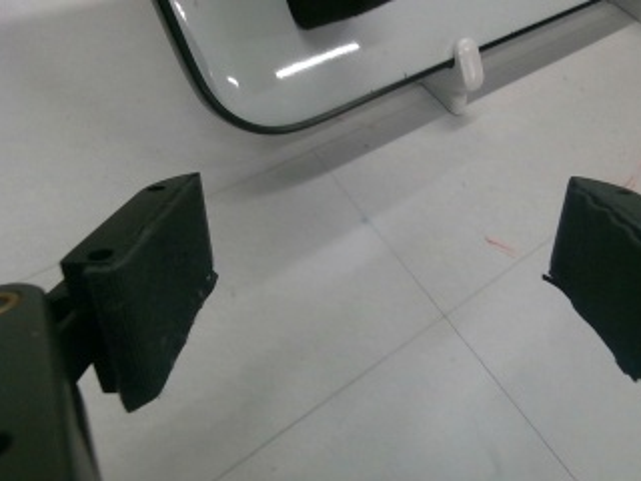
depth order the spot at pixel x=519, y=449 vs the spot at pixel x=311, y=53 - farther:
The spot at pixel x=311, y=53.
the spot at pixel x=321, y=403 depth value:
14 centimeters.
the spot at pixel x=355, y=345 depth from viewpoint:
15 centimeters.
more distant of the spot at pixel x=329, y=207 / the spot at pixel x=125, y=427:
The spot at pixel x=329, y=207.
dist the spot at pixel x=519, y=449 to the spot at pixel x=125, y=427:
12 centimeters.
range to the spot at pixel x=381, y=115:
21 centimeters.
